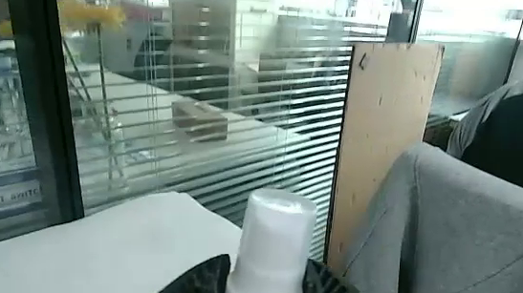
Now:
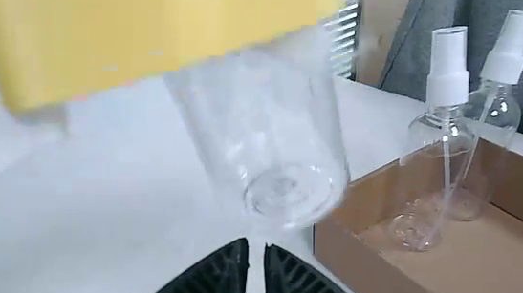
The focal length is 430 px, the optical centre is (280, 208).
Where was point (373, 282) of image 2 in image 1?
out of view
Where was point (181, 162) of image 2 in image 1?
out of view
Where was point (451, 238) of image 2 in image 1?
out of view
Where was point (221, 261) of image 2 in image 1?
on the gripper
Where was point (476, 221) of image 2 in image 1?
out of view
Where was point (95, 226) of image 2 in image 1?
out of view
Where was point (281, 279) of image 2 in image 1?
on the gripper
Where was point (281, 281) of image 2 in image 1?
on the gripper
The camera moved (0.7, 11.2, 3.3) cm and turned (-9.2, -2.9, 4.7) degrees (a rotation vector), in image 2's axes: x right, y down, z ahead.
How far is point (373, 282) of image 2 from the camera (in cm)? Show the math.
Match in image 1: out of view, so can't triangulate
Estimated depth ≈ 25.5 cm
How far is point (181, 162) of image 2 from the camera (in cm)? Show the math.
Match in image 1: out of view, so can't triangulate
Estimated depth ≈ 45.0 cm
